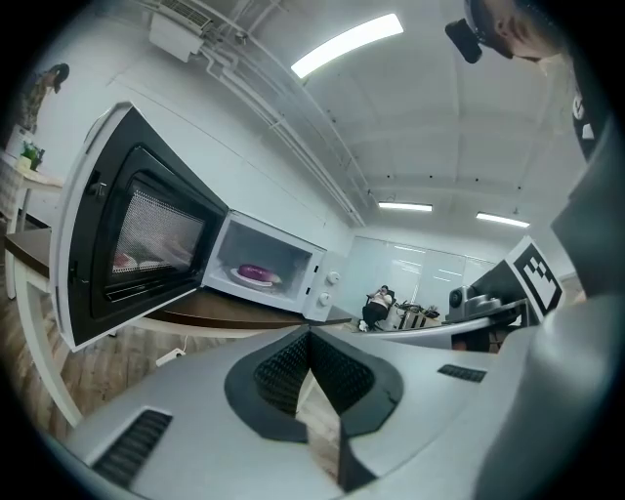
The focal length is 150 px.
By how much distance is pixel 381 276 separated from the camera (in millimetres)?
3695

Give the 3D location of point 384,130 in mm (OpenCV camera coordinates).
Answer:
(1379, -2304, 2232)

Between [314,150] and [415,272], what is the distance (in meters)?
3.71

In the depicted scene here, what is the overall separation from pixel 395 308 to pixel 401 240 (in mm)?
1857

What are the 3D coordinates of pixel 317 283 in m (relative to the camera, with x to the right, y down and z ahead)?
(0.016, 0.112, 0.469)

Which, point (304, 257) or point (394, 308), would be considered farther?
point (394, 308)

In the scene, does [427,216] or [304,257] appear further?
[427,216]

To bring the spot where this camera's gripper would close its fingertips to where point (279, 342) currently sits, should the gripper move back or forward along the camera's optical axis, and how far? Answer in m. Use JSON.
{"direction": "back", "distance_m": 0.033}

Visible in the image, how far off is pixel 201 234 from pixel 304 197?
3.09m

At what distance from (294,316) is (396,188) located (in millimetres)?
4155

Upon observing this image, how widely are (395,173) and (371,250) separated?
2180 millimetres

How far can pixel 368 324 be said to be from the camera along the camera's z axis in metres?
2.95

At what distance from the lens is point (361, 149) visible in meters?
2.91

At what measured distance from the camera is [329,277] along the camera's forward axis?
46.6cm

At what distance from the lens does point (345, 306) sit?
390.6cm

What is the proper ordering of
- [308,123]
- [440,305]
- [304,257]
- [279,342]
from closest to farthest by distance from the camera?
[279,342], [304,257], [308,123], [440,305]

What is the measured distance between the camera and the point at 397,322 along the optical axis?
2753 millimetres

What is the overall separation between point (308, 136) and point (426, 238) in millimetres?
3784

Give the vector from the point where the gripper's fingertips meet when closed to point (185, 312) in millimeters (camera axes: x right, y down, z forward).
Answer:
(-268, 75, 121)

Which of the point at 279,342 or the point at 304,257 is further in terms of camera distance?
the point at 304,257

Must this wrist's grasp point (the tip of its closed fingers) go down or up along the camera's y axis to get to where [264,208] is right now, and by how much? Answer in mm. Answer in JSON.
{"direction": "up", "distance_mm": 803}

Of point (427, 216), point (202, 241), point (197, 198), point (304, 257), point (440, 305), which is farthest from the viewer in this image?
point (427, 216)

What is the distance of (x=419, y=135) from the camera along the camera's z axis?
6.483 ft

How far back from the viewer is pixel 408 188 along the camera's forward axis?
326.0 cm

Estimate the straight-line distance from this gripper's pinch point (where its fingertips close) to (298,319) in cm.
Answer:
39.9

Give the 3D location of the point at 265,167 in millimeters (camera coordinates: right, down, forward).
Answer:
(-864, -1481, 2403)

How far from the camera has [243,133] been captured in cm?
195.1
